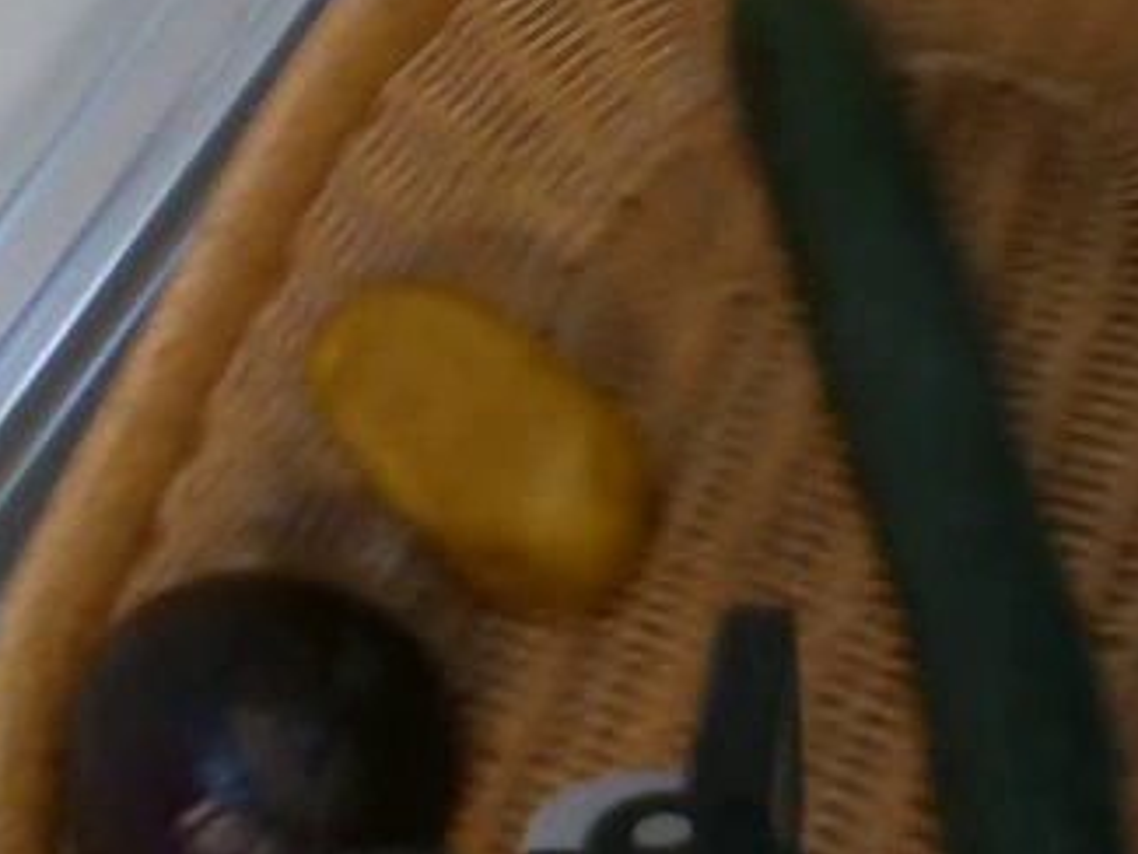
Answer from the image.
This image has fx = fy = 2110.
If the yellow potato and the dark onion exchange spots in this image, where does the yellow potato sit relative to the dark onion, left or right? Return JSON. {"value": "left"}
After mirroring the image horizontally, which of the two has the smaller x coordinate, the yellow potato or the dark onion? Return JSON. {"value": "the yellow potato"}
